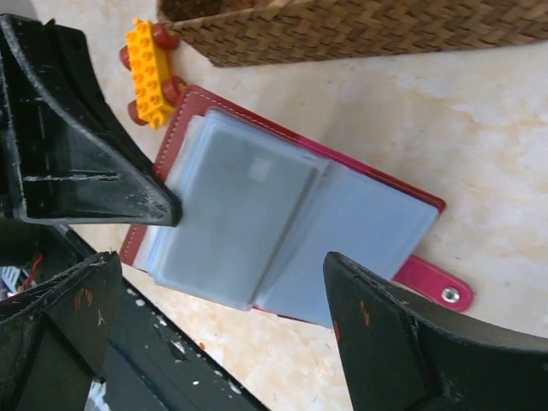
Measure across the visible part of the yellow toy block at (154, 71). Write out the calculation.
Real size: about 3.6 cm
Opposite edges: (132, 75), (168, 69)
Size in pixels = sqrt((168 - 132)^2 + (75 - 69)^2) = 36 px
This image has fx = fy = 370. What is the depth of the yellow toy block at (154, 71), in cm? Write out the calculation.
Distance from the camera = focal length * real size / size in pixels = 370 * 3.6 / 36 = 37.0 cm
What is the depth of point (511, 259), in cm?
21.8
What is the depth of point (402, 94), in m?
0.26
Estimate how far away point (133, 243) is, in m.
0.20
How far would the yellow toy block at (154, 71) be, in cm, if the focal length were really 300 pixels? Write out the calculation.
Distance from the camera = focal length * real size / size in pixels = 300 * 3.6 / 36 = 30.0 cm
